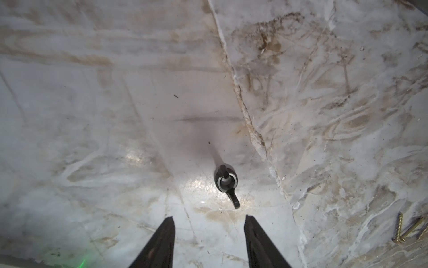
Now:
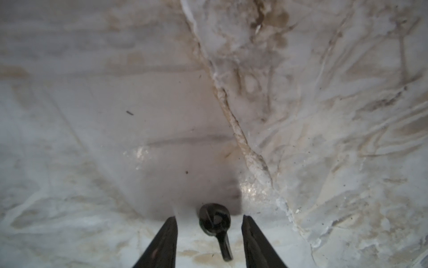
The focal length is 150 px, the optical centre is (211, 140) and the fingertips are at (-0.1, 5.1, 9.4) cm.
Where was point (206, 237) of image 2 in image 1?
[219, 193]
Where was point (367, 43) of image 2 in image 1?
[325, 66]
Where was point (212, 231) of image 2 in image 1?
[224, 188]
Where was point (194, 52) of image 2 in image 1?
[223, 61]
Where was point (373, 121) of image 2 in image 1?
[331, 116]
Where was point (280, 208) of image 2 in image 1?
[272, 175]
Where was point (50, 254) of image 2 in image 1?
[93, 206]
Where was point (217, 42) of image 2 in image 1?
[238, 56]
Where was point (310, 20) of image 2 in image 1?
[293, 49]
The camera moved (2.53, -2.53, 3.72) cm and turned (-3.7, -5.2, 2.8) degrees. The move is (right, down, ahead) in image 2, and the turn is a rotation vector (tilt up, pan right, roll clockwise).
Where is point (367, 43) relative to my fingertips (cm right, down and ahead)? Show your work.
Match in image 1: (325, 66)
Lens distortion: small
Without the rotation = (325, 66) rotated by (3.7, 5.2, -2.8) degrees = (349, 40)
Parallax in x = 349 - 367 = -18 px
Pixels from centre = 349 - 211 = 138 px
Depth = (focal length * move right - pixels from centre * move ahead) / parallax = (150 * 2.53 - 138 * 3.72) / (-18) = (379.5 - 513.36) / (-18) = -133.86 / (-18) = 7.4 cm
Right of the camera: about 7.7 cm
Down from the camera: about -4.5 cm
Offset = (right, down, depth) - fingertips = (7.7, -4.5, 7.4) - (-0.1, 5.1, 9.4) = (7.8, -9.6, -2.0) cm
If I closed now, would that point be between the fingertips? no
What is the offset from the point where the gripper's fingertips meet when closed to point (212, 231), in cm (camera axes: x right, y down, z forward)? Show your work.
Match in image 1: (224, 188)
Lens distortion: small
Without the rotation = (224, 188) rotated by (3.7, 5.2, -2.8) degrees = (240, 177)
Parallax in y = 177 - 231 = -54 px
Pixels from centre = 177 - 140 = 37 px
Depth = (focal length * move down - pixels from centre * move ahead) / parallax = (150 * (-2.53) - 37 * 3.72) / (-54) = (-379.5 - 137.64) / (-54) = -517.14 / (-54) = 9.6 cm
Right of the camera: about 0.1 cm
Down from the camera: about 5.4 cm
Offset = (right, down, depth) - fingertips = (0.1, 5.4, 9.6) - (-0.1, 5.1, 9.4) = (0.2, 0.3, 0.2) cm
If I closed now, would that point be between the fingertips? yes
